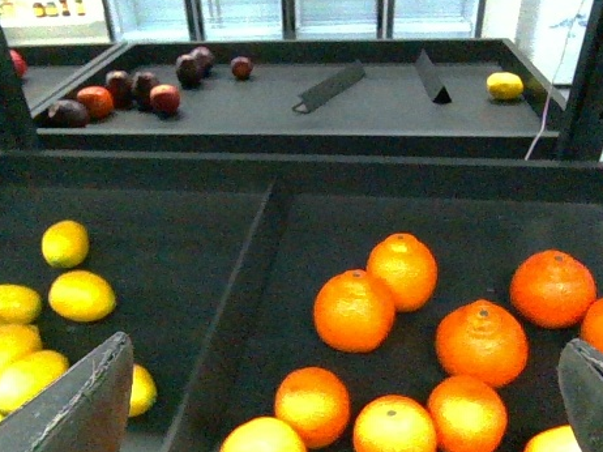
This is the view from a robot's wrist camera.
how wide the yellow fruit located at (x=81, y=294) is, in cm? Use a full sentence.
The yellow fruit located at (x=81, y=294) is approximately 8.3 cm in width.
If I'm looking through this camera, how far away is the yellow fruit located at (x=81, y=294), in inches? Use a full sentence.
In camera coordinates, the yellow fruit located at (x=81, y=294) has a depth of 26.8 in.
